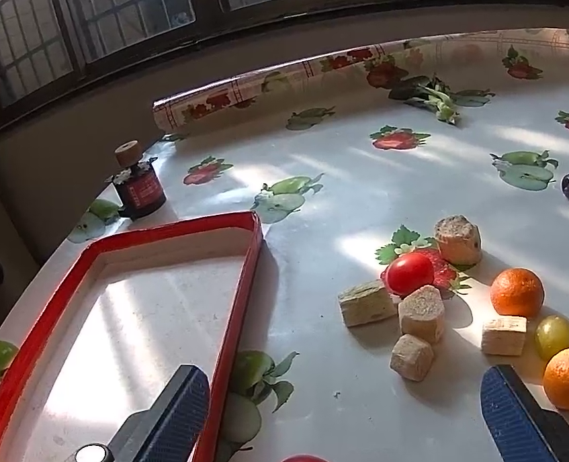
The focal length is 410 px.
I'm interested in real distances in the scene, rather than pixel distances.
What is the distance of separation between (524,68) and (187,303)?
28.28 inches

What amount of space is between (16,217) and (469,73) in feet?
7.262

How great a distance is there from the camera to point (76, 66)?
1608 mm

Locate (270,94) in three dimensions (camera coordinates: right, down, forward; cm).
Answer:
(-3.0, -24.3, 71.2)

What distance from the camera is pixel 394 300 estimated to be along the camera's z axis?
0.290 metres

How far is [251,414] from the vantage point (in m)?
0.241

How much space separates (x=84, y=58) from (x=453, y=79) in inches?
64.49

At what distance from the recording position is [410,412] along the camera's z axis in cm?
21.2

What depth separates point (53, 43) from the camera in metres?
1.673

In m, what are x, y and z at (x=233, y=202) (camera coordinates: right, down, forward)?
(-0.060, -0.033, 0.482)

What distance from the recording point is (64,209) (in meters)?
1.889

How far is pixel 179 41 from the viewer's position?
59.99 inches

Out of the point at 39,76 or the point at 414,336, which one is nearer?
the point at 414,336

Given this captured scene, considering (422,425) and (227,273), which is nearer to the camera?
(422,425)

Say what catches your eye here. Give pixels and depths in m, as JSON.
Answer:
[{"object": "cloth", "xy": [432, 181], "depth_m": 0.408}, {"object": "grape", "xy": [553, 332], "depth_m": 0.199}]

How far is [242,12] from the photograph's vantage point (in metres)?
1.452

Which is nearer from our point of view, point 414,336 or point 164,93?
point 414,336

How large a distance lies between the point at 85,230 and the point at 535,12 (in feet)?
4.997
